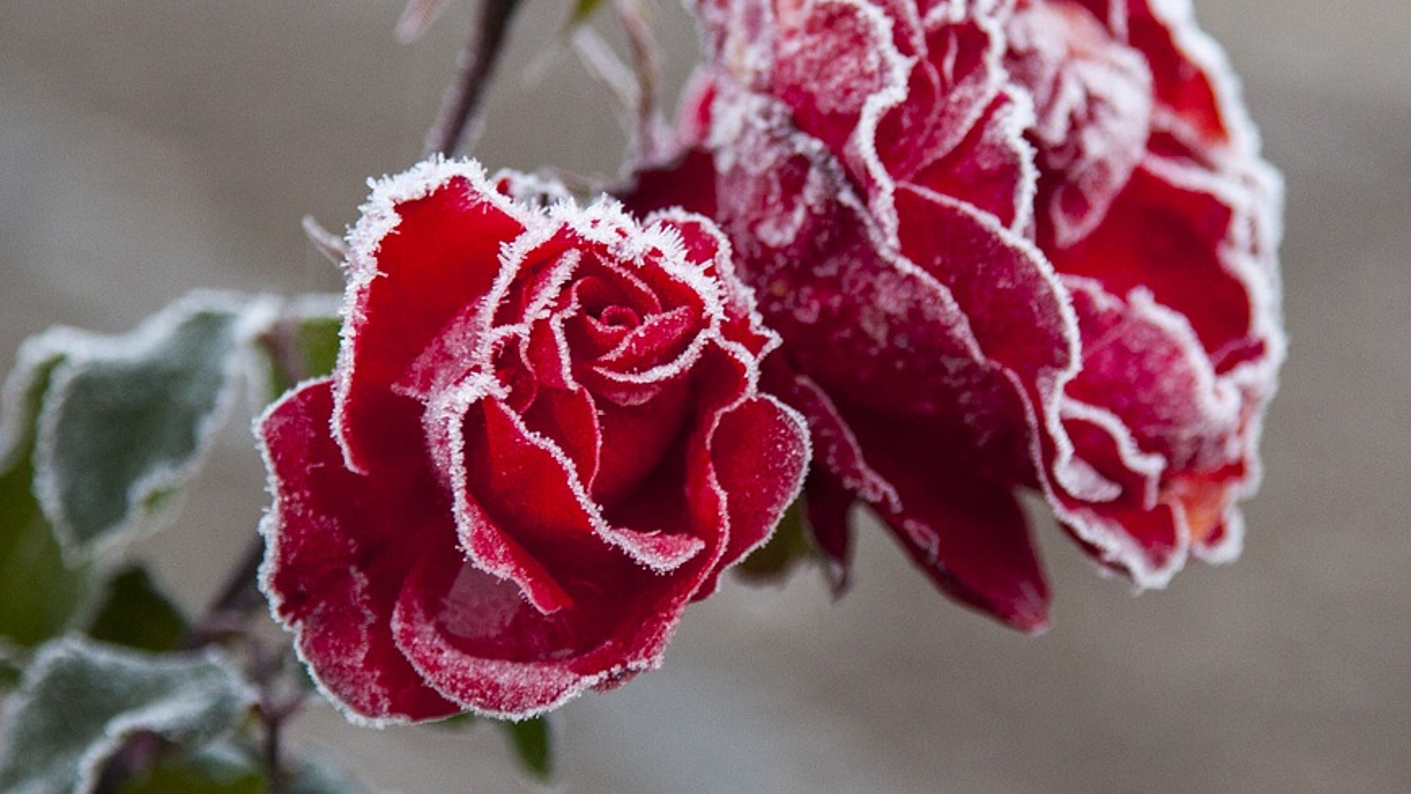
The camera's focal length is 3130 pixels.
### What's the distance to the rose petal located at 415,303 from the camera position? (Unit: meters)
About 0.241 m.

